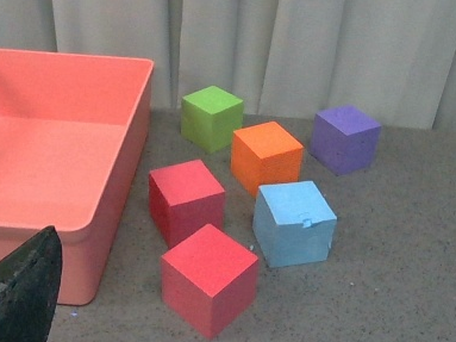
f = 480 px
The real-world width of the block @ (208, 273) is close to 80 millimeters.
The camera sees the block @ (208, 273) at a depth of 379 millimeters.
